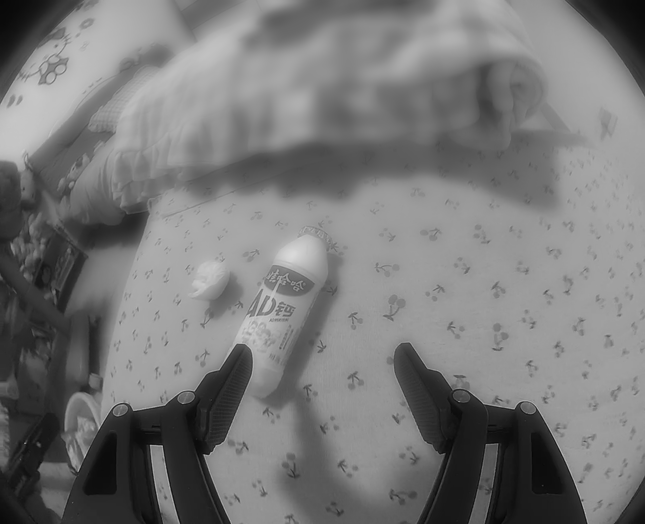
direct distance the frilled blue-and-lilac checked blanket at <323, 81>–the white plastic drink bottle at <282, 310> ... 18.0cm
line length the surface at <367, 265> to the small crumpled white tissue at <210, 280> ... 12.3cm
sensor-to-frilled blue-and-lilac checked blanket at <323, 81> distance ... 15.1cm
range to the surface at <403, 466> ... 11.5cm
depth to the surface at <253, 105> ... 17.6cm
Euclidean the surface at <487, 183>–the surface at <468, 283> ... 11.0cm
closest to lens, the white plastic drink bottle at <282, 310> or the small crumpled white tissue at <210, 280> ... the white plastic drink bottle
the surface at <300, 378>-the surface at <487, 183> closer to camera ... the surface at <300, 378>
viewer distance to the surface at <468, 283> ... 15.2cm
